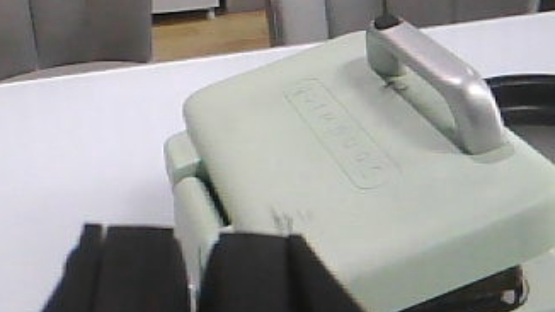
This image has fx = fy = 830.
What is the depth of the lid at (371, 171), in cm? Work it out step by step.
Actual size ≈ 15.6 cm
Opposite edges: (232, 226), (499, 122)
Size in pixels = √((499 - 232)² + (226 - 122)²) = 287 px
Distance = focal length · actual size / size in pixels = 830 · 15.6 / 287 = 45.1 cm
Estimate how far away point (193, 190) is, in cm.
53.7
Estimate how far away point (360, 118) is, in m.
0.517
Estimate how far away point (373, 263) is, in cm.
41.0
